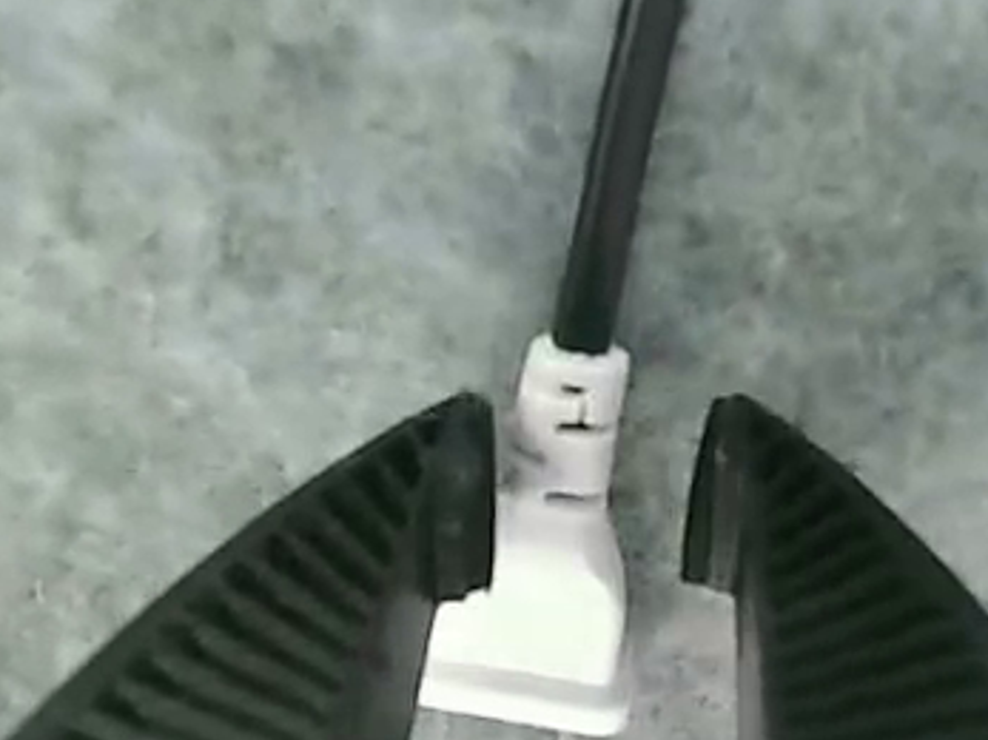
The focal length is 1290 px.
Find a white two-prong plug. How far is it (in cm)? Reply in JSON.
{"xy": [531, 653], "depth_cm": 14.4}
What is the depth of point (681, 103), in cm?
13.4
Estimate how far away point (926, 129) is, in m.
0.135
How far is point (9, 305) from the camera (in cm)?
14.2
